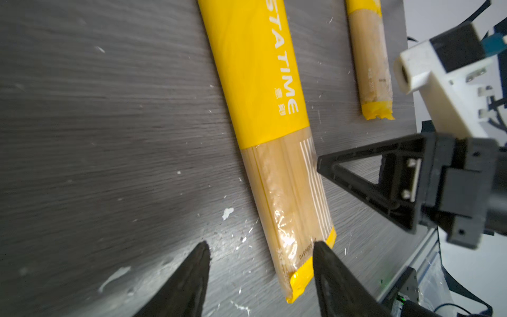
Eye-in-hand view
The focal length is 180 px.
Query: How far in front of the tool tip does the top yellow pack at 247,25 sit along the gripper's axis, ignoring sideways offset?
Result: 105 mm
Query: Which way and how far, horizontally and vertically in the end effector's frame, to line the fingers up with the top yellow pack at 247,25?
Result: left by 8 mm, up by 108 mm
